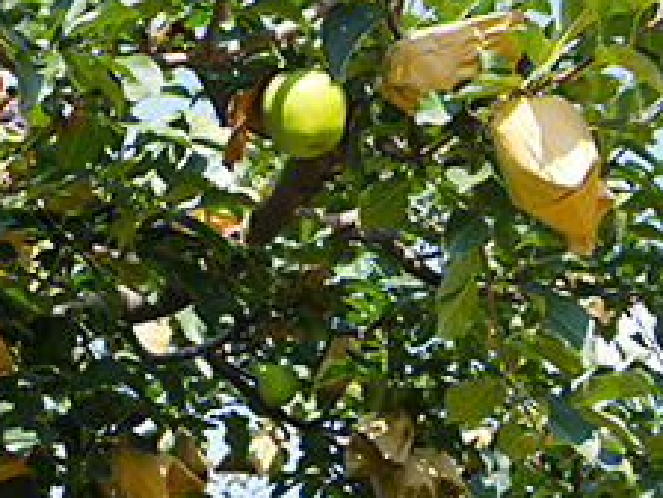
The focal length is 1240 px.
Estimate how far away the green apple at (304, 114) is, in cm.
161.1
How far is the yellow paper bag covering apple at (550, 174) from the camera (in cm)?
143.3
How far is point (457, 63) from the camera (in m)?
1.535
